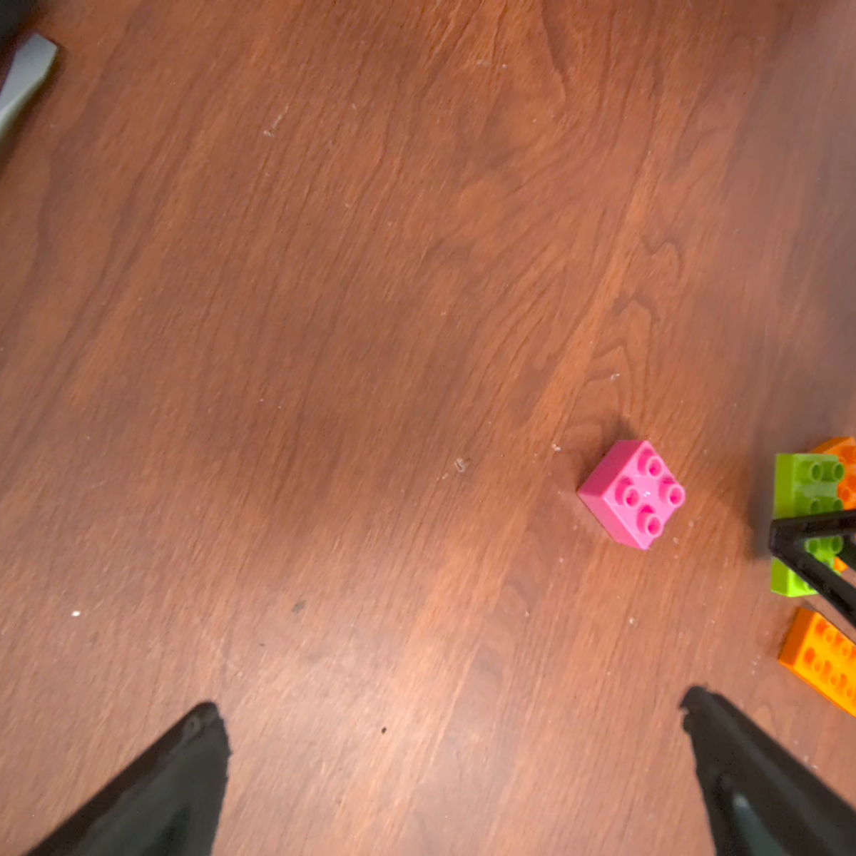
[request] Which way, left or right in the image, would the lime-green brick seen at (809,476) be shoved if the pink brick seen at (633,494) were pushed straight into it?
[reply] Right.
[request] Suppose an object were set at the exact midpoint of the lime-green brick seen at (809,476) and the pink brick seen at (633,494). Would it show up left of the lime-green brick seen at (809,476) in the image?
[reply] Yes.
